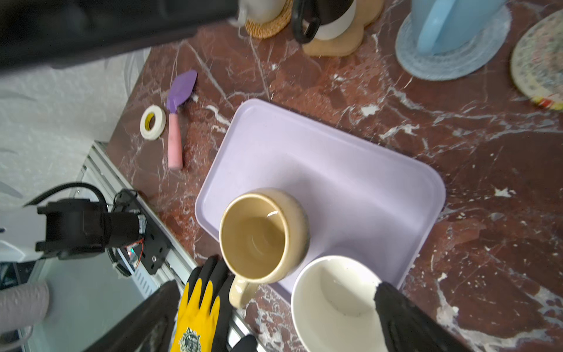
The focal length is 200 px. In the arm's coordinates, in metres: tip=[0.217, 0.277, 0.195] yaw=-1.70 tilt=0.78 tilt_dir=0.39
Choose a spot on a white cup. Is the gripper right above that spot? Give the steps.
White cup: at (337, 323)
Going straight down, the gripper lands at: (319, 255)
Error right in the picture ≈ 0.004 m
Error up in the picture ≈ -0.074 m
Picture right, in the arm's axes = (cos(yaw), sin(yaw)) = (cos(-1.70), sin(-1.70)) = (-0.129, -0.992)
Picture up, in the arm's axes = (-sin(yaw), cos(yaw)) = (0.992, -0.129)
Move = error right × picture right + error up × picture up = 0.004 × (-0.129, -0.992) + (-0.074) × (0.992, -0.129) = (-0.074, 0.006) m
Goal = tip + move = (0.217, 0.277) + (-0.074, 0.006) = (0.143, 0.283) m
Length of the move = √((-0.074)² + 0.006²) = 0.074 m
Lined up (within 0.02 m)? 0.074 ≥ 0.02, so no
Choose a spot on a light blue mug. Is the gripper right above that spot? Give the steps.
Light blue mug: at (440, 28)
Going straight down, the gripper lands at: (319, 255)
Error right in the picture ≈ 0.109 m
Error up in the picture ≈ 0.175 m
Picture right, in the arm's axes = (cos(yaw), sin(yaw)) = (cos(-1.70), sin(-1.70)) = (-0.129, -0.992)
Picture up, in the arm's axes = (-sin(yaw), cos(yaw)) = (0.992, -0.129)
Move = error right × picture right + error up × picture up = 0.109 × (-0.129, -0.992) + 0.175 × (0.992, -0.129) = (0.160, -0.131) m
Goal = tip + move = (0.217, 0.277) + (0.160, -0.131) = (0.377, 0.146) m
Length of the move = √(0.160² + (-0.131)²) = 0.207 m
Lined up (within 0.02 m)? 0.207 ≥ 0.02, so no
